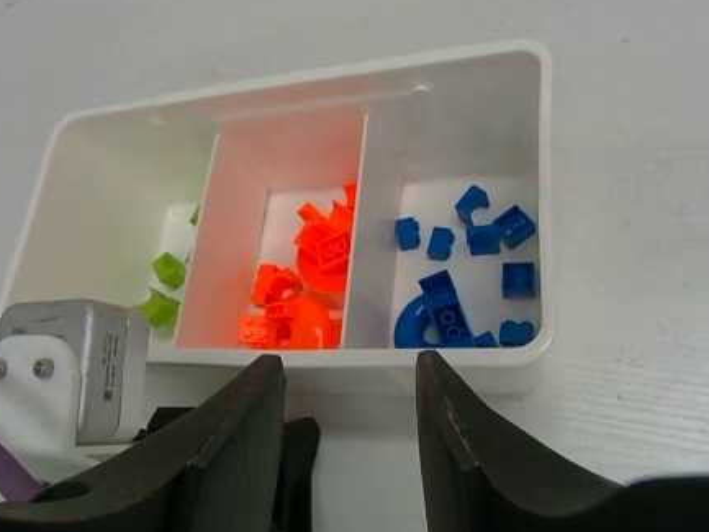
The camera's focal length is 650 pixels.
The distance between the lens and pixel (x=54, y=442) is 183 mm.
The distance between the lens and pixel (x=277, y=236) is 388 mm.
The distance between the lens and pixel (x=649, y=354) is 294 mm.
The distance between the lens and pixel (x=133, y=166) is 393 mm.
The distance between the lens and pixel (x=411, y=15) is 427 mm.
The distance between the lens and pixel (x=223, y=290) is 347 mm.
